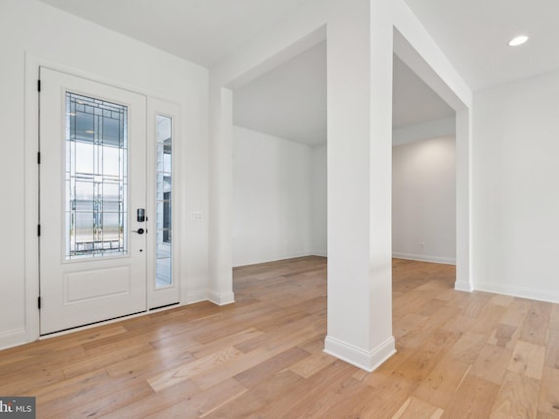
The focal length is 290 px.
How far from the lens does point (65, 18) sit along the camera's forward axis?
2.75 meters

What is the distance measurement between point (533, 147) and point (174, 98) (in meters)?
4.70

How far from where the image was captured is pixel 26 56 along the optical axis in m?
2.55

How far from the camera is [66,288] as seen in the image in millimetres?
2765

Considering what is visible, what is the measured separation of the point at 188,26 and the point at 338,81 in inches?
70.0

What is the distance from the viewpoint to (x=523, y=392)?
183 cm

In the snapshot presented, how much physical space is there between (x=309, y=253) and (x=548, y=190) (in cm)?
521

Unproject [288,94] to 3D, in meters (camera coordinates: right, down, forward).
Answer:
(0.14, -1.81, 4.51)

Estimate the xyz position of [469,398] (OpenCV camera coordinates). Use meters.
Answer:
(1.18, 1.18, 1.76)

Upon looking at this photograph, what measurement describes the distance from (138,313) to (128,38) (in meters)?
3.02

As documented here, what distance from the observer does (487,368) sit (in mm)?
2102

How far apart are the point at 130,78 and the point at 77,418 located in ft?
10.1

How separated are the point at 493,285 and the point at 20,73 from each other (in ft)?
19.8

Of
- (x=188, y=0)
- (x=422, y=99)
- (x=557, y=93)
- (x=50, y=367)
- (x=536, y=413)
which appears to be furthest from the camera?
(x=422, y=99)

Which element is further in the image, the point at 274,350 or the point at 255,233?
the point at 255,233

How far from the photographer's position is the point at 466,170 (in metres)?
4.21

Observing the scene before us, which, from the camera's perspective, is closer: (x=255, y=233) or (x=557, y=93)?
(x=557, y=93)

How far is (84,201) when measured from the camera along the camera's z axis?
288cm

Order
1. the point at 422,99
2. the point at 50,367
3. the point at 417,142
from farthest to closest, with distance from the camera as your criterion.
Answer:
the point at 417,142 > the point at 422,99 > the point at 50,367

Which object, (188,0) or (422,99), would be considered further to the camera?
(422,99)

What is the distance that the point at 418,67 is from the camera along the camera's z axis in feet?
9.79

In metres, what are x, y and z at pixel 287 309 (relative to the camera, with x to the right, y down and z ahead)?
(0.10, 1.19, 3.39)

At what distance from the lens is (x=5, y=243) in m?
2.45
